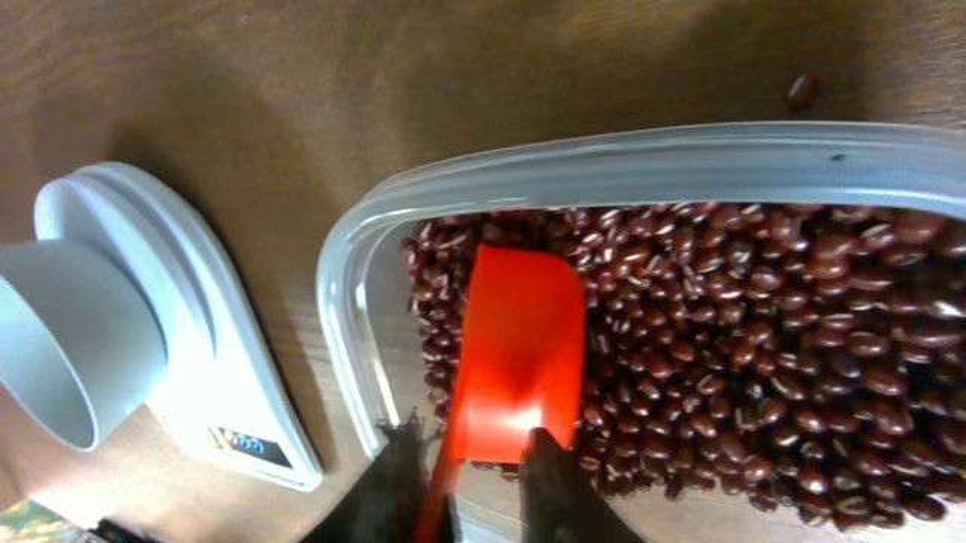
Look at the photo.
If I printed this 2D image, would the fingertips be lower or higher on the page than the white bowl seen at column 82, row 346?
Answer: lower
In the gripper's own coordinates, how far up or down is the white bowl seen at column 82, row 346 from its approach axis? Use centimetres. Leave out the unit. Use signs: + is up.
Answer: -5.4
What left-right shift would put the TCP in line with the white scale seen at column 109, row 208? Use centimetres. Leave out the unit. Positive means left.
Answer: 18.8
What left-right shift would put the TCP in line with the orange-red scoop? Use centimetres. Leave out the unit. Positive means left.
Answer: -1.0
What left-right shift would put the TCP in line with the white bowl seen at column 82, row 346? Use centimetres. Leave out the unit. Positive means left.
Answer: 18.5
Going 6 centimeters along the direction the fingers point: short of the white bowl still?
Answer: yes
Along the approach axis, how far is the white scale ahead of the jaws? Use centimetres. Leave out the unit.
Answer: 16.3
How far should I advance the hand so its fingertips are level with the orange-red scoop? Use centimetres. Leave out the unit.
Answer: 2.1
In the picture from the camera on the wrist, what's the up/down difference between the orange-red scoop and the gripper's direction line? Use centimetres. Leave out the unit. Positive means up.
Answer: 0.6
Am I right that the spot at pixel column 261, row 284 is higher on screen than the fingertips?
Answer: yes
